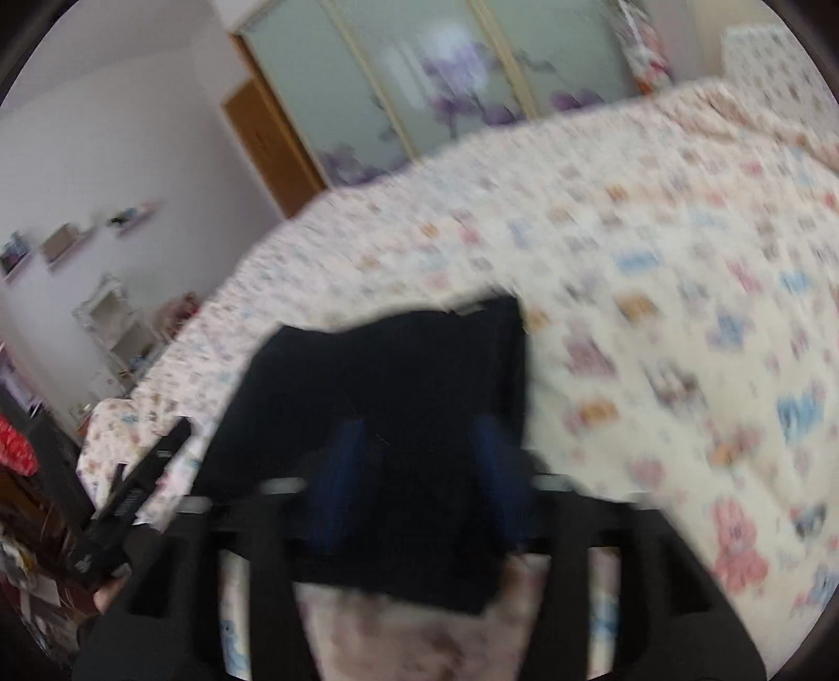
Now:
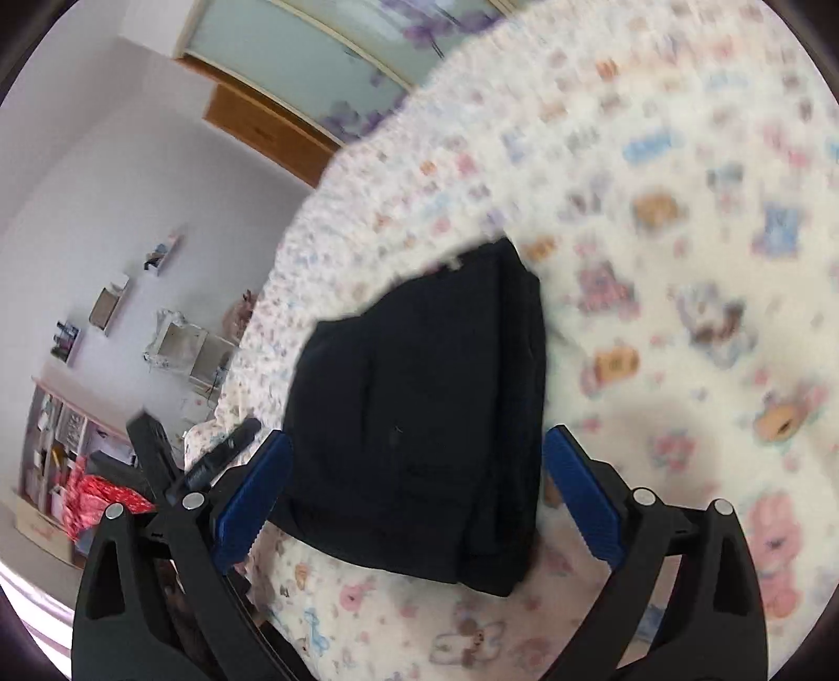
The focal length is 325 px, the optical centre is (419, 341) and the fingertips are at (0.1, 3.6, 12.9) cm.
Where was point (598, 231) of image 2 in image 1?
[587, 315]
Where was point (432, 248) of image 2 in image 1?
[426, 299]
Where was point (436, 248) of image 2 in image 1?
[430, 300]
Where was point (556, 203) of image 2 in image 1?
[552, 287]
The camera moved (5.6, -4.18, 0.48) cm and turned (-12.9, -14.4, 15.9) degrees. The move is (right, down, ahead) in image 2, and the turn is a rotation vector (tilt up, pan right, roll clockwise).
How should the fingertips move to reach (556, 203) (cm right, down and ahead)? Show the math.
In image 1: (552, 287)
Lens distortion: too large to triangulate
Depth ≈ 22.3 cm
Right of the camera ≈ 10.8 cm
Down from the camera ≈ -10.9 cm
Offset = (right, down, depth) - fingertips = (10.8, -10.9, 22.3) - (0.1, 3.6, 12.9) = (10.7, -14.5, 9.4) cm
Would the fingertips close on that exact spot? no
